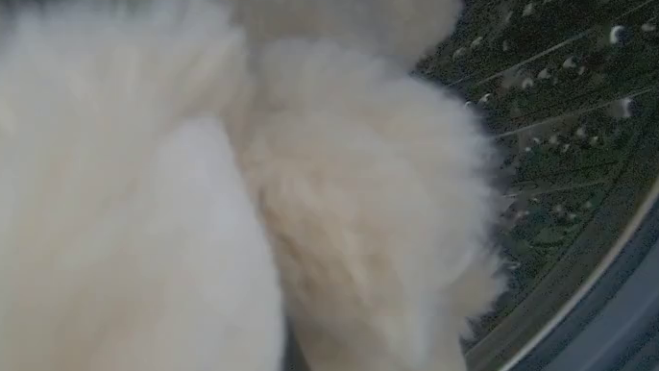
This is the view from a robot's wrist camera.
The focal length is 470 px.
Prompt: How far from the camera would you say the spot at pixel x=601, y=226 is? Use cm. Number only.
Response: 20.9

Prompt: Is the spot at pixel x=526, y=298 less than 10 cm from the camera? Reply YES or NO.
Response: NO

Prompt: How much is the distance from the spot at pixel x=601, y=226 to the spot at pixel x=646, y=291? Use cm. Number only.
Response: 2.9

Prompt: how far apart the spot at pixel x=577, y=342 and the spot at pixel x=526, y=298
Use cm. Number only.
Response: 3.0

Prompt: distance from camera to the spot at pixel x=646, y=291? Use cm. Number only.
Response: 19.0

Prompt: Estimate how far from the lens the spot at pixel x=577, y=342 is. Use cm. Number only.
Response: 20.1

